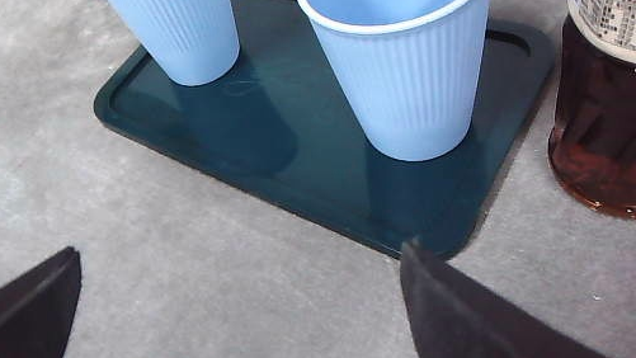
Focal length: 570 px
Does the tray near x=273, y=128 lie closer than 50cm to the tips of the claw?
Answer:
yep
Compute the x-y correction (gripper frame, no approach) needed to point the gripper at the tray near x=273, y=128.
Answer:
2.0cm to the right, 5.5cm down
